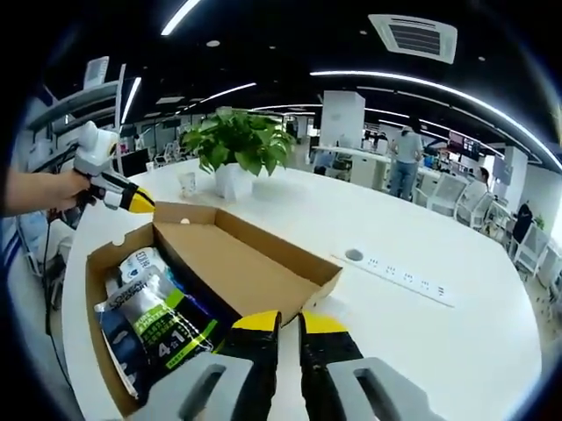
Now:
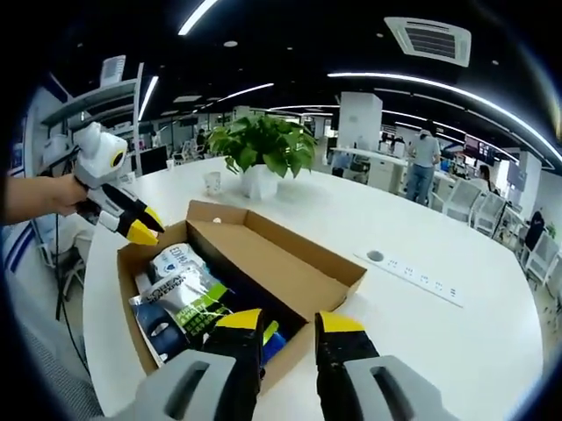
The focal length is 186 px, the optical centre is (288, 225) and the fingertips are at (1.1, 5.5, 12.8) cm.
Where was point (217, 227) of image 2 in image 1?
[184, 229]
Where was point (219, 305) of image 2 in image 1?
[175, 313]
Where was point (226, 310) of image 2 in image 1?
[182, 318]
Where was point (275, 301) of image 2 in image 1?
[225, 306]
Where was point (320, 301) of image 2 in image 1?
[288, 303]
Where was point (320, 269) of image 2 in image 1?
[293, 270]
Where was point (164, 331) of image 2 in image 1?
[124, 340]
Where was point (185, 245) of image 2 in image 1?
[151, 249]
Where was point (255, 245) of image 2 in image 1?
[225, 246]
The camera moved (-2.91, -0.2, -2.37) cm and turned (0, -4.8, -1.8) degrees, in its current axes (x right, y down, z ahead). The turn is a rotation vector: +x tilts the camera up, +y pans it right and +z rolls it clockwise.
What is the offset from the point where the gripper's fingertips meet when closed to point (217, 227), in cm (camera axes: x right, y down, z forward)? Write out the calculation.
Match in image 1: (184, 229)
Lens distortion: too large to triangulate
Depth by eye ≈ 34.3 cm
Right of the camera ≈ -13.9 cm
Down from the camera ≈ 0.4 cm
From the fingertips = (right, down, depth) - fingertips = (-13.9, 0.4, 34.3) - (1.1, 5.5, 12.8) = (-15.0, -5.1, 21.5) cm
Between the fingers? no
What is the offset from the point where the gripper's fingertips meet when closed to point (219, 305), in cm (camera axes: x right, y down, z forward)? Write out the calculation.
Match in image 1: (175, 313)
Lens distortion: too large to triangulate
Depth by eye ≈ 18.4 cm
Right of the camera ≈ -7.8 cm
Down from the camera ≈ 9.0 cm
From the fingertips = (right, down, depth) - fingertips = (-7.8, 9.0, 18.4) - (1.1, 5.5, 12.8) = (-8.9, 3.5, 5.6) cm
Between the fingers? no
